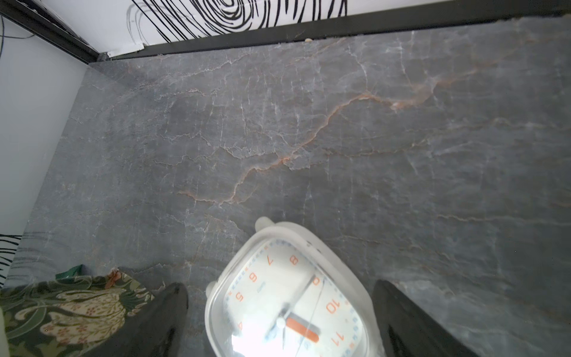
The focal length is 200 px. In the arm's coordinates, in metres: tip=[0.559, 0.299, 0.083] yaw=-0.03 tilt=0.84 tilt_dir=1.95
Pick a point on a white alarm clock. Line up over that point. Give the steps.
White alarm clock: at (287, 302)
Going straight down, the gripper lands at: (299, 281)
Error right in the image ≈ -0.009 m
Error up in the image ≈ -0.011 m
Image right, in the arm's axes = (cos(yaw), sin(yaw)) = (cos(-0.03), sin(-0.03)) = (1.000, -0.030)
Image up, in the arm's axes = (-sin(yaw), cos(yaw)) = (0.030, 1.000)
Move = error right * image right + error up * image up = -0.009 * (1.000, -0.030) + (-0.011) * (0.030, 1.000) = (-0.009, -0.011) m
Goal = tip + move = (0.559, 0.299) + (-0.009, -0.011) = (0.550, 0.288) m
Length of the move = sqrt((-0.009)^2 + (-0.011)^2) = 0.014 m
Lined up before the move (within 0.02 m)? 0.014 < 0.02, so yes
